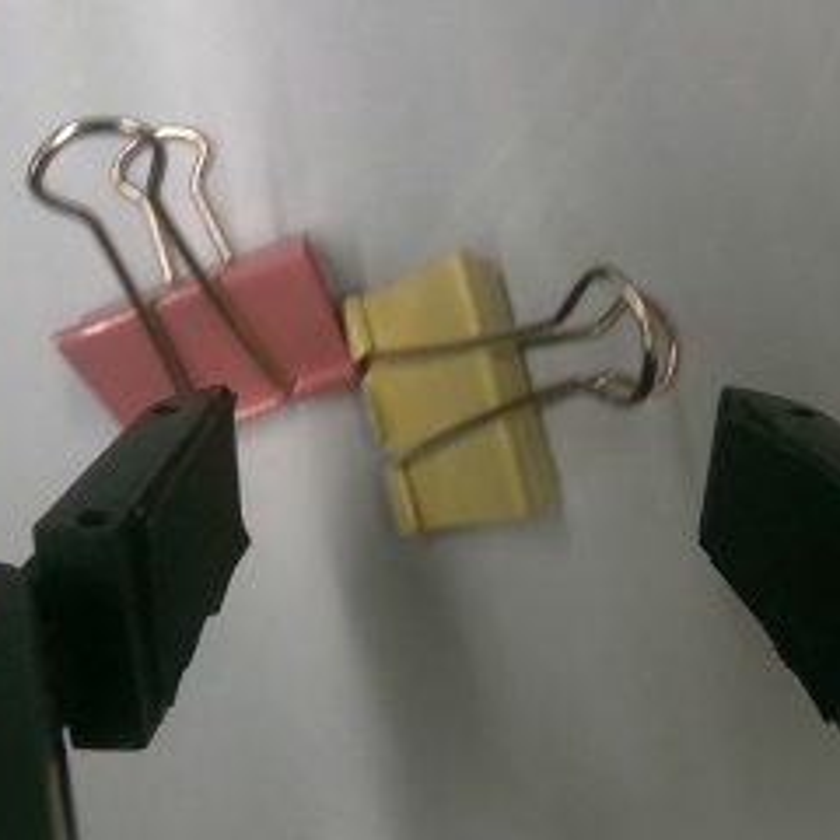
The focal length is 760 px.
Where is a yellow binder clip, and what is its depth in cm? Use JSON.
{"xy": [435, 341], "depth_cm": 11.6}
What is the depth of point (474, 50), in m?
0.134
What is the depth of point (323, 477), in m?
0.136
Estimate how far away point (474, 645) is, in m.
0.136
